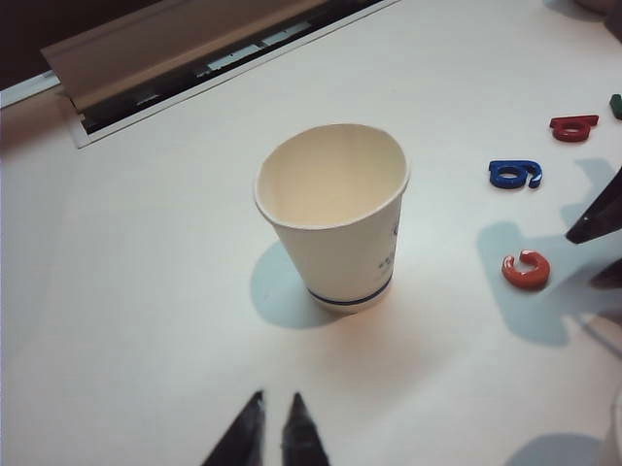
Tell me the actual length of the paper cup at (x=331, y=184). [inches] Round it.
I'd say 4 inches.
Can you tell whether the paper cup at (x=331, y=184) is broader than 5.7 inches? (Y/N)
N
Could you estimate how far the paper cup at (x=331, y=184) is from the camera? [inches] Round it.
Approximately 10 inches.
